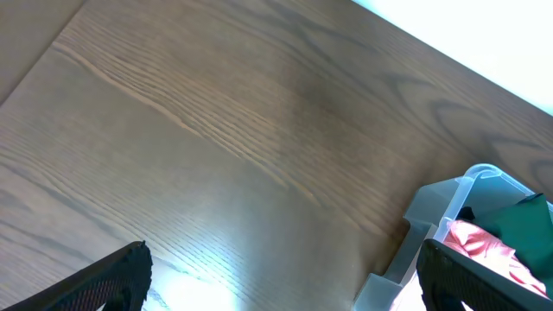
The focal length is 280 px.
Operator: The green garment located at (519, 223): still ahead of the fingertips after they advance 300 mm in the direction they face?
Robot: No.
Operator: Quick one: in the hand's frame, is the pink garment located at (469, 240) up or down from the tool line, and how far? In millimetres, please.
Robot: 168 mm down.
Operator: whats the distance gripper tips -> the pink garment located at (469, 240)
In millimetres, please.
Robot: 343 mm.
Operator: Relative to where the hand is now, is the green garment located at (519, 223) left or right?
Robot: Right.
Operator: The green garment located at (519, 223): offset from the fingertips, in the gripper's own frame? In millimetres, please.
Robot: 287 mm to the right, 143 mm down, 189 mm forward.
